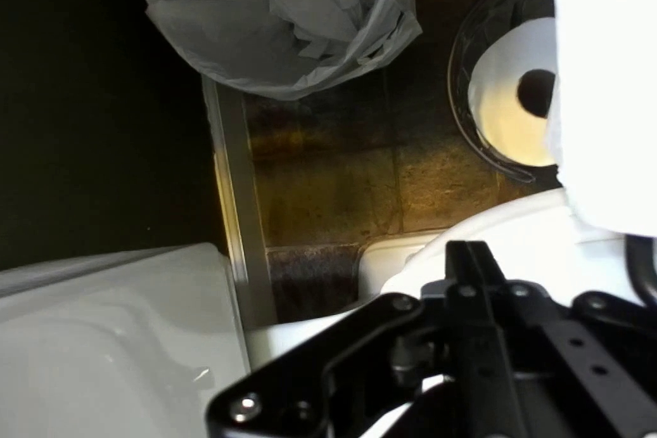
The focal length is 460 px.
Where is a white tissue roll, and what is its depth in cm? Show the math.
Location: (511, 128)
Edge pixels: (510, 159), (513, 29)
Span in pixels = sqrt((513 - 510)^2 + (159 - 29)^2) = 130 px
Actual span: about 12.2 cm
Distance from the camera = focal length * actual span / span in pixels = 460 * 12.2 / 130 = 43.2 cm
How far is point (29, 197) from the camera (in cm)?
42.5
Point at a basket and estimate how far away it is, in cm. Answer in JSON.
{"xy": [511, 7], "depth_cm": 41.0}
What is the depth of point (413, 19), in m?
0.505
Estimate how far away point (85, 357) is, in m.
0.257
